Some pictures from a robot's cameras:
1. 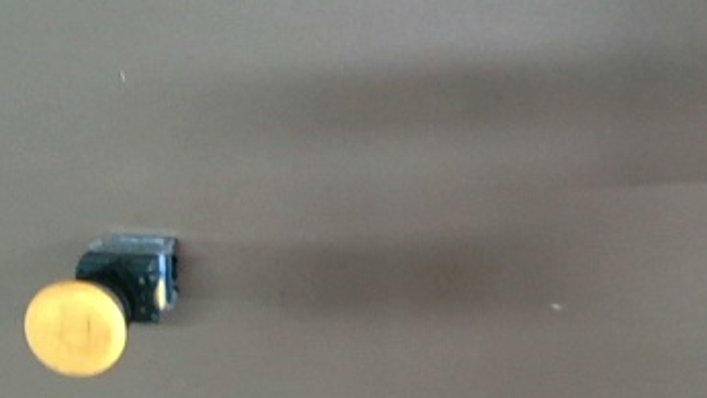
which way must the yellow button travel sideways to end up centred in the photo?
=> right
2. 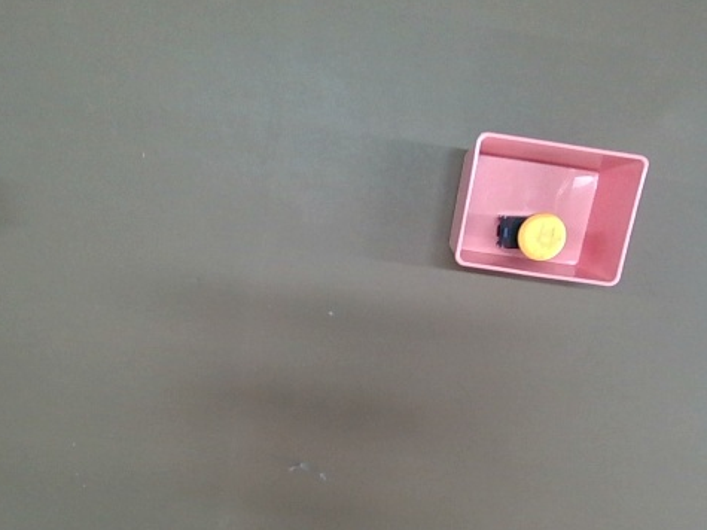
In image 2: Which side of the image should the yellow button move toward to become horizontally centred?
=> left
